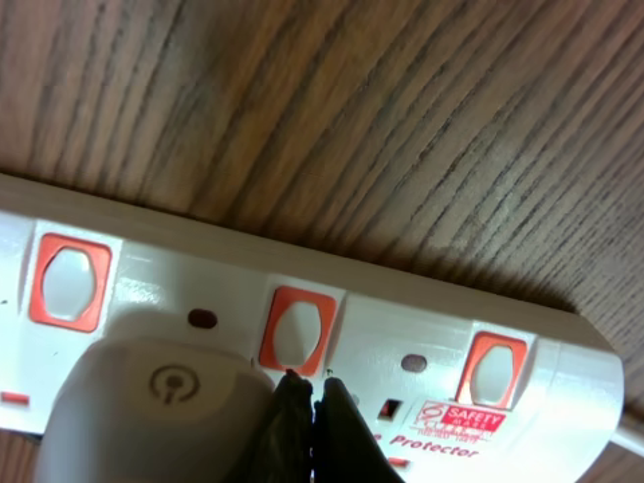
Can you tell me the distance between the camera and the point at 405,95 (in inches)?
4.04

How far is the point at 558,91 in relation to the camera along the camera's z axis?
0.340ft

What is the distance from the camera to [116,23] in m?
0.09

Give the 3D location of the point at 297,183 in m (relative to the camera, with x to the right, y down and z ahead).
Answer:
(-0.006, -0.015, 0.112)

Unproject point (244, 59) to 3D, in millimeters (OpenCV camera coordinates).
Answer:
(-17, -41, 97)

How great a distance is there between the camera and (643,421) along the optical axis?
0.538ft

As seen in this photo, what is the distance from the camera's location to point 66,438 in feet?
0.25

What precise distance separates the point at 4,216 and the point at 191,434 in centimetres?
6.3

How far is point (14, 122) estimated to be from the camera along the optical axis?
0.333 feet

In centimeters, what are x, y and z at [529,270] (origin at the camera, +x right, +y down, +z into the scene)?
(6.1, 0.8, 12.8)

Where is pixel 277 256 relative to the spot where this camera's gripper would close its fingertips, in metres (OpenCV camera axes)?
(-0.011, -0.031, 0.015)

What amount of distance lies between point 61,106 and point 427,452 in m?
0.13

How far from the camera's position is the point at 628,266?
129 millimetres

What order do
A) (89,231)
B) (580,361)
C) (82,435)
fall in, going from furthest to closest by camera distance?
(580,361) → (89,231) → (82,435)

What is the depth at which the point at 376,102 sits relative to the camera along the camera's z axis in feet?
0.34

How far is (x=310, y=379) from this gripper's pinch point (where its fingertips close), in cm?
1.5

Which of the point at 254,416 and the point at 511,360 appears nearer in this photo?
the point at 254,416

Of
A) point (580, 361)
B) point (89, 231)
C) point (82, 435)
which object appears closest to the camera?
point (82, 435)

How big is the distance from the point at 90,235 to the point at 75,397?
0.04 metres

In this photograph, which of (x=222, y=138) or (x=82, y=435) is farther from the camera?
(x=222, y=138)

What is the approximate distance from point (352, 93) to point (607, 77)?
61mm

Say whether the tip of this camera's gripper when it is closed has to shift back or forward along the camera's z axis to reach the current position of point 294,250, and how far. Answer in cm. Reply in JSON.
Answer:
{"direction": "forward", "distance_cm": 2.0}

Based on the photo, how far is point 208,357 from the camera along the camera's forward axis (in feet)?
0.29

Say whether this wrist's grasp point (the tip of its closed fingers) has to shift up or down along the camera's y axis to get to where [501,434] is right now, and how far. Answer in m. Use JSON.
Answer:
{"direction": "down", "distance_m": 0.020}

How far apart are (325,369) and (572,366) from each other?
0.221 ft

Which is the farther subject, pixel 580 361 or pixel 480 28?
pixel 580 361
